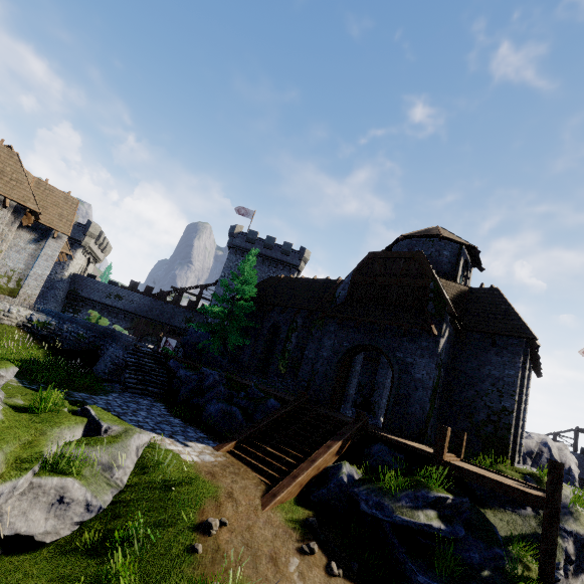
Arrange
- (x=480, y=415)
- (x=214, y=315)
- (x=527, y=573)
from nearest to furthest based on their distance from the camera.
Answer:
(x=527, y=573) → (x=480, y=415) → (x=214, y=315)

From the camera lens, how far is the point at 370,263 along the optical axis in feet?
59.9

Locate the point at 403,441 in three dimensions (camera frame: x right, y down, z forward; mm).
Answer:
(4133, 5541, 11708)

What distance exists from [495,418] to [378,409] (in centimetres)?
932

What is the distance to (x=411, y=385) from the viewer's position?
47.0ft

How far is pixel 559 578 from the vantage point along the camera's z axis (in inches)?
383

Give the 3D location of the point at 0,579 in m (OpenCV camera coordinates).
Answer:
(-5.11, 5.06, 5.67)

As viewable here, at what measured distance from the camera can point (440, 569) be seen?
7979 mm

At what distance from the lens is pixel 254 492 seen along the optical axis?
902 cm

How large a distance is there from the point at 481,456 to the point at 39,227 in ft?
96.3

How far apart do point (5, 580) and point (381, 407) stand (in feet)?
69.3

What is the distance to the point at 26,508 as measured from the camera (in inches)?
250

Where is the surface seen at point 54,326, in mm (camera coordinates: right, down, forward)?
(-15074, 2207, 20738)

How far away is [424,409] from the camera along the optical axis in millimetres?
13631

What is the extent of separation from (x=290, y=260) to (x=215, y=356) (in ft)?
81.8

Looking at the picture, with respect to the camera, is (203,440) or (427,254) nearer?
(203,440)

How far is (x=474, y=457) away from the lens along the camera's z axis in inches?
522

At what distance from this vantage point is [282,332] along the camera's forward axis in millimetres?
24081

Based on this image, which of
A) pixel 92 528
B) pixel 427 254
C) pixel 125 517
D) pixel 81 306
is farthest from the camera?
pixel 81 306

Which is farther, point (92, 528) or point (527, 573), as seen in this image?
point (527, 573)

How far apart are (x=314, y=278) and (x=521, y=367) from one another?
15181 millimetres

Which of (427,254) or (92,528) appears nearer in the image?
(92,528)

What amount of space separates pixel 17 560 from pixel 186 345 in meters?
18.2
